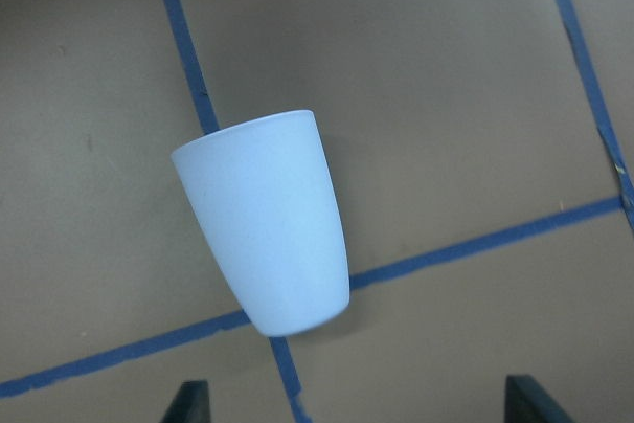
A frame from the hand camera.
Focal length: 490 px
Horizontal and vertical move so the jaws point at the cup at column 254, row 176?
[A] 0.042 metres to the right / 0.068 metres up
[B] 0.042 metres to the right / 0.068 metres down
[C] 0.042 metres to the left / 0.068 metres up
[D] 0.042 metres to the left / 0.068 metres down
C
how far forward must the claw go to be level with the cup
[A] 0.022 metres
[B] 0.041 metres
[C] 0.134 metres
[D] 0.074 metres
D
